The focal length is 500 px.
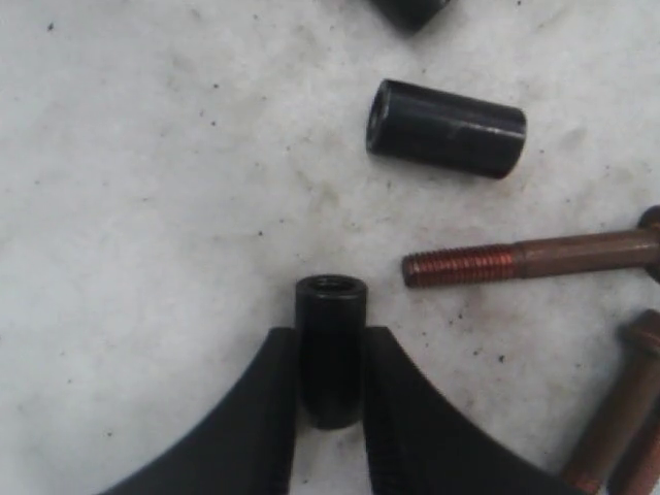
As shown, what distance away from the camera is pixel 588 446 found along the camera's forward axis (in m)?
0.135

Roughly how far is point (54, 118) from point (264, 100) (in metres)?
0.049

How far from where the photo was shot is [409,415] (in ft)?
0.263

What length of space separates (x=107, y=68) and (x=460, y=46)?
8.5cm

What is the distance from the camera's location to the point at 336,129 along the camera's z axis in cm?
12.6

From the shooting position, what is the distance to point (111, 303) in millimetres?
126

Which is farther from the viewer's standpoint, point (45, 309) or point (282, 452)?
point (45, 309)

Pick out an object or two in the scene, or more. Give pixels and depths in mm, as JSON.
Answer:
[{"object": "sleeve", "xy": [331, 304], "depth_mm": 112}]

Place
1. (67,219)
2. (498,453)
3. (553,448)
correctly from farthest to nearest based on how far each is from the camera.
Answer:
(553,448)
(67,219)
(498,453)

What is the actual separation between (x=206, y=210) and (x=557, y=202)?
0.299 ft

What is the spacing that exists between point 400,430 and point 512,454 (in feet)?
0.052

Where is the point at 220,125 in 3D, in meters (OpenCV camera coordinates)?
(-0.027, -0.024, 0.123)

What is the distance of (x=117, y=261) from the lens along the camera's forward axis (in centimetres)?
12.5

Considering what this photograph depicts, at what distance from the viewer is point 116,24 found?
0.118 metres

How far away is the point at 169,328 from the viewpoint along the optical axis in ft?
0.422

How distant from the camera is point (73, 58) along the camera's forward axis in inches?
4.64

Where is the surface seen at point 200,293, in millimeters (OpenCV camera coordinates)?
(-33, 17, 128)

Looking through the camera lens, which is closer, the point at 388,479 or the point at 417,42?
the point at 388,479
